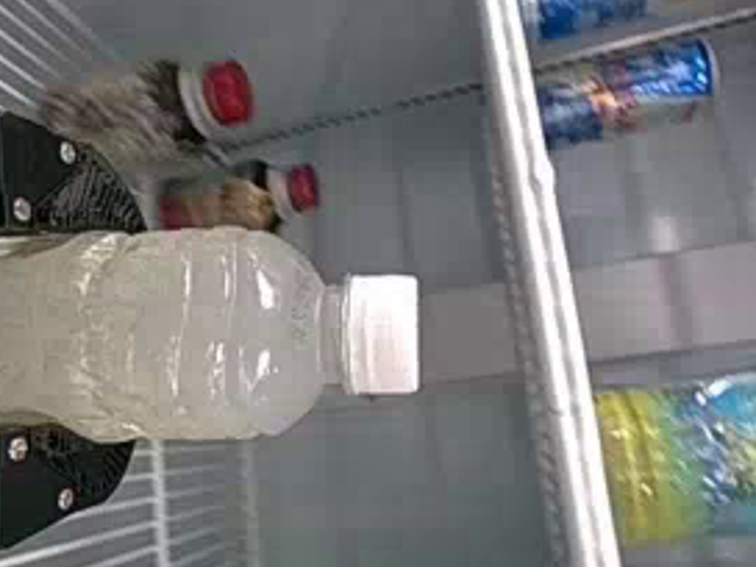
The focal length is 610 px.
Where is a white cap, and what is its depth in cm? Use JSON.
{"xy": [379, 307], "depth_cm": 14.9}
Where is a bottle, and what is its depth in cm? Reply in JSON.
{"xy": [170, 334], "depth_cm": 14.3}
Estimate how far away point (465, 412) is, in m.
0.574
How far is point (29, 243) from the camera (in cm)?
14.6
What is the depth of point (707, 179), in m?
0.545
